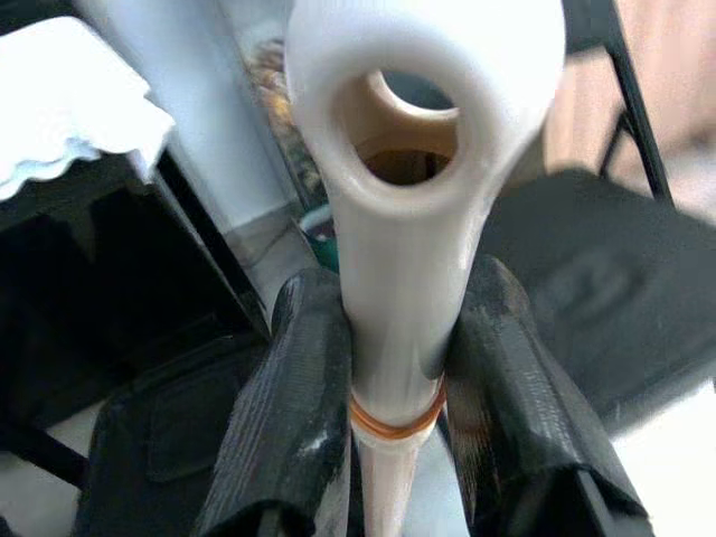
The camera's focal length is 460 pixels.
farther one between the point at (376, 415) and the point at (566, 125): the point at (566, 125)
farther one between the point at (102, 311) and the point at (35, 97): the point at (102, 311)
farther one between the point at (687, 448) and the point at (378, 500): the point at (687, 448)
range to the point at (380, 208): 2.3 inches
